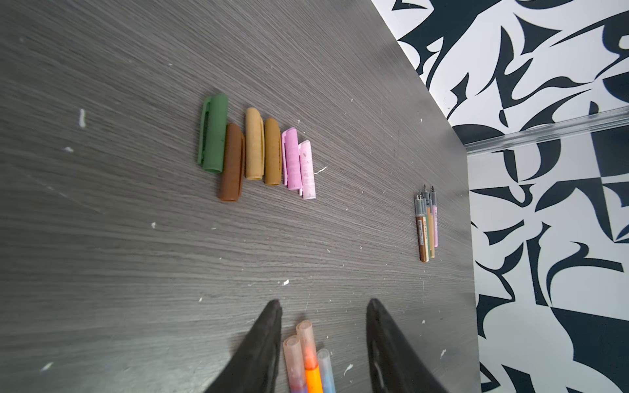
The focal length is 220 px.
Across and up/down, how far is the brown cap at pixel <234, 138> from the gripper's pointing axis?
left 6.9 cm; up 4.2 cm

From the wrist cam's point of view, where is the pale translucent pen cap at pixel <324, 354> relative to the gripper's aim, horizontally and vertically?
right 0.3 cm; down 15.5 cm

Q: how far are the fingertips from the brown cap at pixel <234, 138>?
14.0 cm

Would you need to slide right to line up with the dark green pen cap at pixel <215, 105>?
no

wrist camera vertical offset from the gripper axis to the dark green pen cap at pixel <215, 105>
up 6.5 cm

